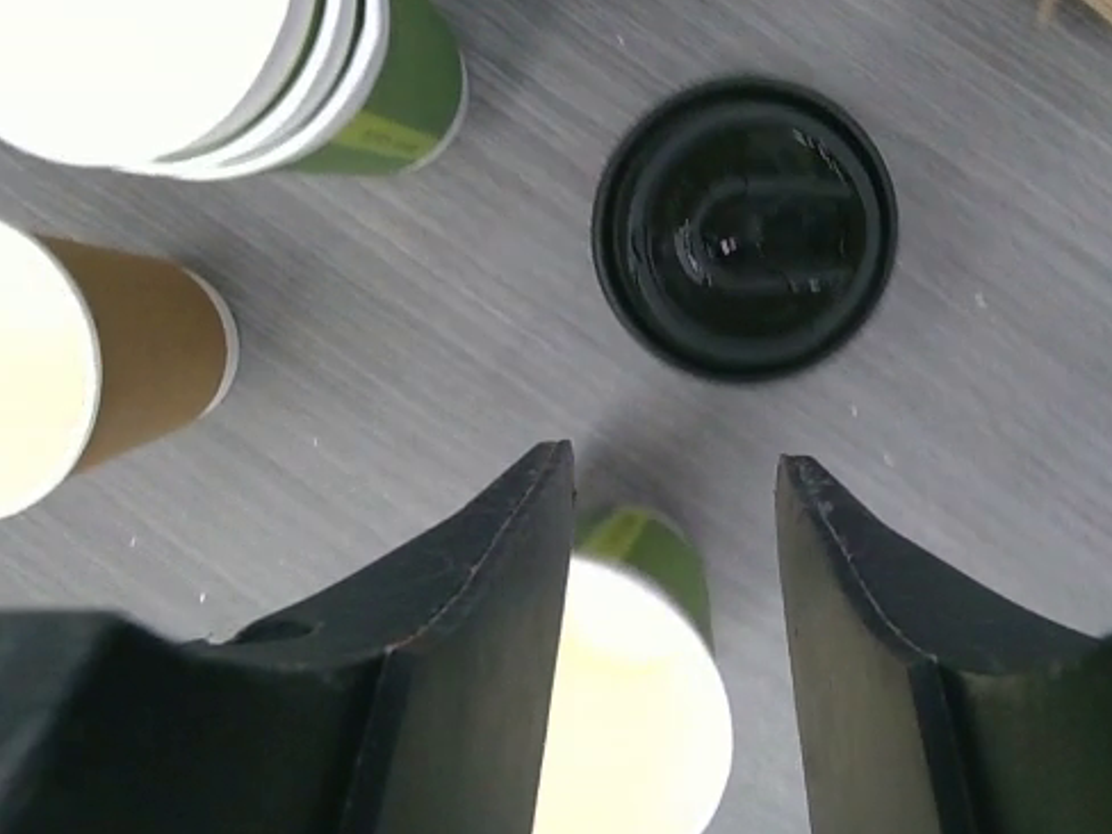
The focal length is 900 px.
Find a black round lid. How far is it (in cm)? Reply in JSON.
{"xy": [746, 203], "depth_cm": 24.5}
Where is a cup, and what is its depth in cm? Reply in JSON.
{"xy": [94, 352], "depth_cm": 24.3}
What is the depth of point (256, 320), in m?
0.331
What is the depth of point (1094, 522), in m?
0.313
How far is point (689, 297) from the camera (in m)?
0.247
